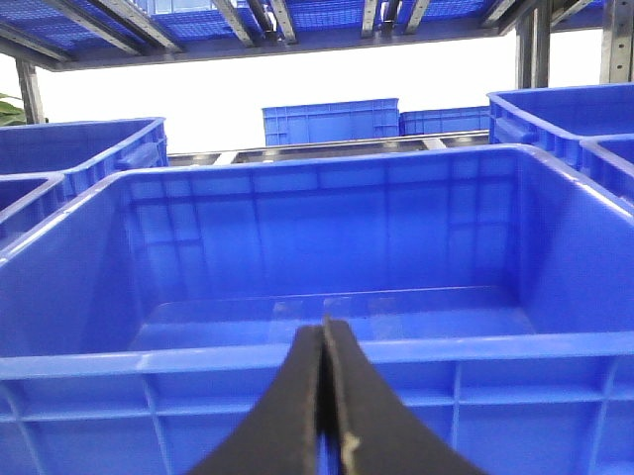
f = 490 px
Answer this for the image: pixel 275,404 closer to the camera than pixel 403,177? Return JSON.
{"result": true}
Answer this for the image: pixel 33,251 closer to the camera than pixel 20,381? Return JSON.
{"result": false}
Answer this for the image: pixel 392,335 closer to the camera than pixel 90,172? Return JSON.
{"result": true}
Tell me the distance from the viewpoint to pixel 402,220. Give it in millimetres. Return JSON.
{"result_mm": 518}
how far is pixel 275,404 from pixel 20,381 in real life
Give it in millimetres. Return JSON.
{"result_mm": 195}
